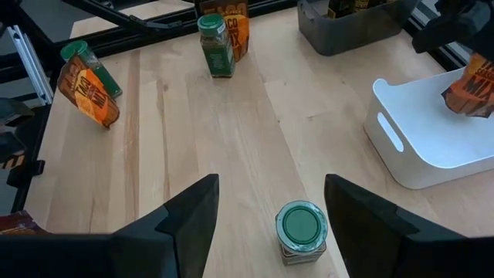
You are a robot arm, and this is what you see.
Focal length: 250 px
When laying out callouts, which side of the packet located at (79, 84), right or left, is farther from the gripper?
=> Left
Reading the picture like a line of English text, which of the packet located at (79, 84) or the green-lidded jar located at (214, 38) would you reach first?
=> The packet
